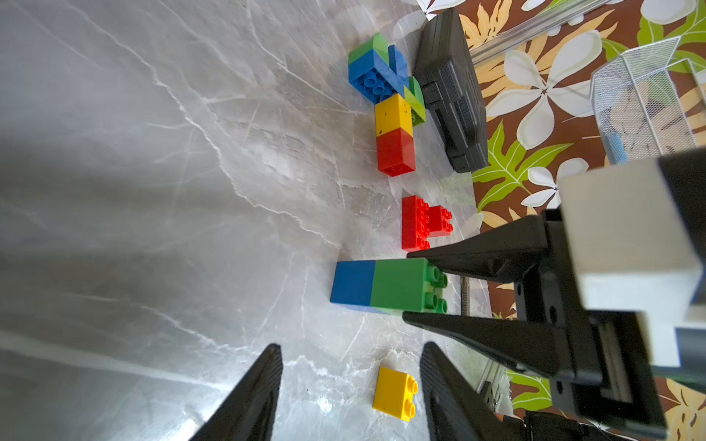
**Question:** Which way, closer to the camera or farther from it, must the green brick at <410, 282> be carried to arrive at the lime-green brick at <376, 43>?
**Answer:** Farther.

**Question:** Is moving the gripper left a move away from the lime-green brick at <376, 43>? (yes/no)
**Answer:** Yes.

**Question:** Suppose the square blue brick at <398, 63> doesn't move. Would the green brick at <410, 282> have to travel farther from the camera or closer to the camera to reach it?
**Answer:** Farther.

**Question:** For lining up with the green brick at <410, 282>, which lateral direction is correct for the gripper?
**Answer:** Right.

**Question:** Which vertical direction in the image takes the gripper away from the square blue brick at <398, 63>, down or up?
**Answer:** Down.

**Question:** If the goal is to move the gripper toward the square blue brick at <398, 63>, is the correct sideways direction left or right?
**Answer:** Right.

